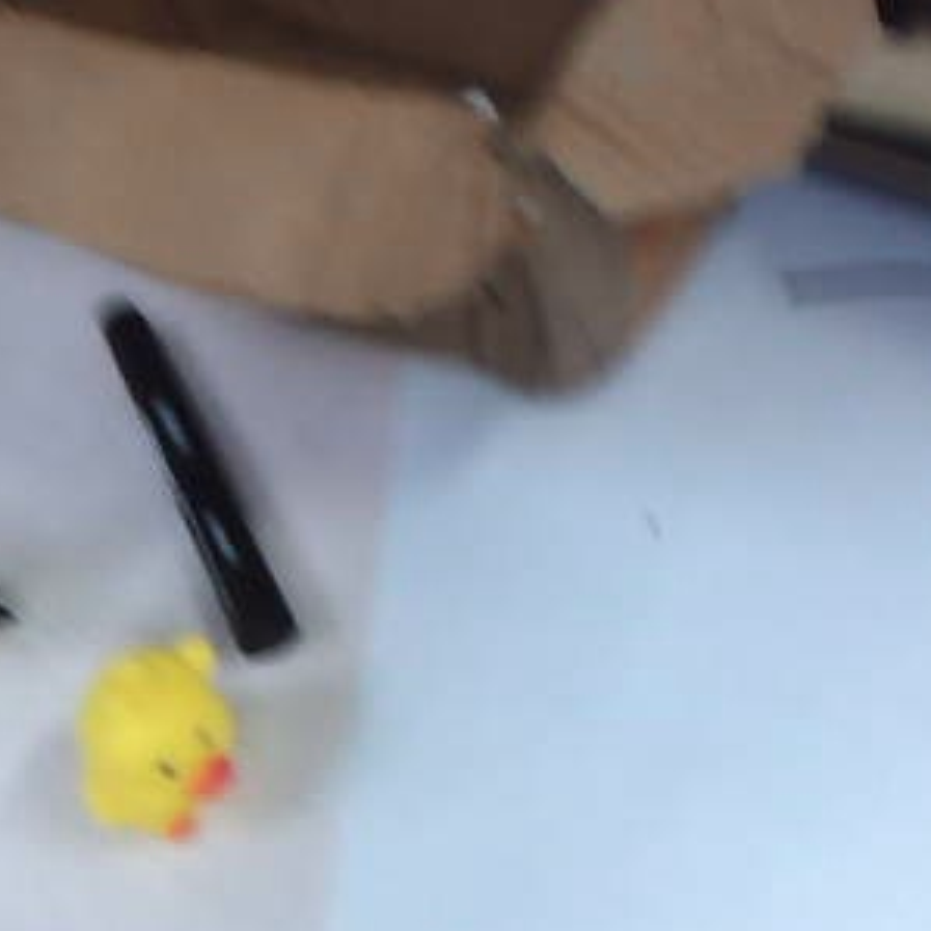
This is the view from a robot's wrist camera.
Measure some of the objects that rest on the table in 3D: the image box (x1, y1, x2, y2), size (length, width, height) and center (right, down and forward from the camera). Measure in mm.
- yellow pikachu figurine: [78, 635, 237, 841]; [42, 31, 50]; [-77, 74, 355] mm

